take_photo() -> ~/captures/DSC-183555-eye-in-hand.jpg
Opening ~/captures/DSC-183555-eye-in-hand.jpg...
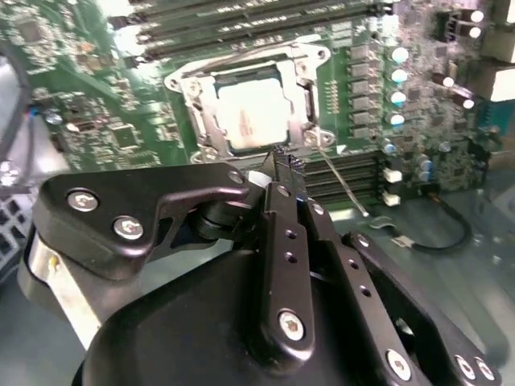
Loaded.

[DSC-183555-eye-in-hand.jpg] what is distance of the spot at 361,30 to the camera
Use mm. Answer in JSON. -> {"estimate_mm": 186}
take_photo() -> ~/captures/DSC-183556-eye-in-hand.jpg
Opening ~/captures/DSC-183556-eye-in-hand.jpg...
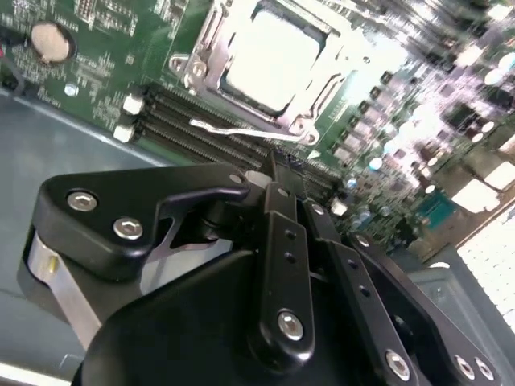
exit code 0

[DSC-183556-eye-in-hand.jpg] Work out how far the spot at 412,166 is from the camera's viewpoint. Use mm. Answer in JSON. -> {"estimate_mm": 217}
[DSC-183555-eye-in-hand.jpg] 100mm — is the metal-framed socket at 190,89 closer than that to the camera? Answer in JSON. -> {"estimate": false}
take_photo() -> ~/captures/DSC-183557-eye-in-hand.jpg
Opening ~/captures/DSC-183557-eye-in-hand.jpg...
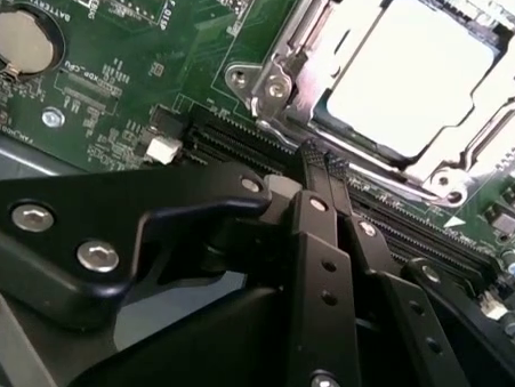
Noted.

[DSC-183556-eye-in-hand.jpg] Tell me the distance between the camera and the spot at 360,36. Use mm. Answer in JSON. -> {"estimate_mm": 173}
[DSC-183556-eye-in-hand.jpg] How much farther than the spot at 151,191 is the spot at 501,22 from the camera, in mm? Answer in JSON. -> {"estimate_mm": 83}
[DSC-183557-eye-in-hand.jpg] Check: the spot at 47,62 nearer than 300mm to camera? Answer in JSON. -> {"estimate": true}
